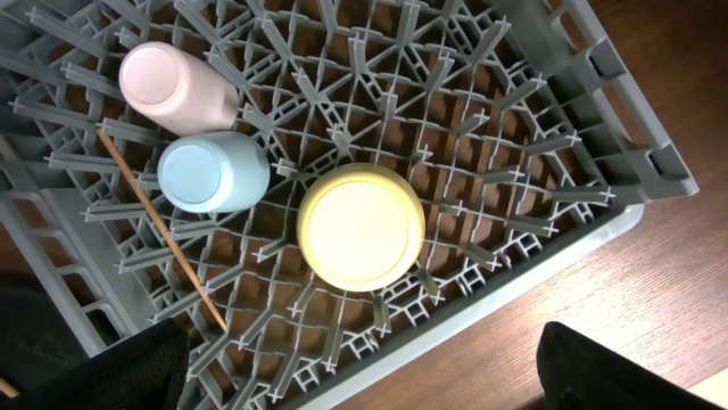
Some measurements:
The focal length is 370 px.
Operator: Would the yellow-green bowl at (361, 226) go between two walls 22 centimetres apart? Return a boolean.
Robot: true
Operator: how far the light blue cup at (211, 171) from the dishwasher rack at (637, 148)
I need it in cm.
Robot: Around 34.9 centimetres, point to point.
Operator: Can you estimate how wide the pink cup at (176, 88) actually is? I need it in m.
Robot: Somewhere near 0.062 metres.
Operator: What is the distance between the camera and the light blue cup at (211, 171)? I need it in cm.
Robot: The camera is 27.3 centimetres from the light blue cup at (211, 171).
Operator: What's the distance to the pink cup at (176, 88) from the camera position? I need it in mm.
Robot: I'd estimate 283 millimetres.
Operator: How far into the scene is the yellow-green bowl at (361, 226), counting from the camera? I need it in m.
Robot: I'd estimate 0.297 metres.
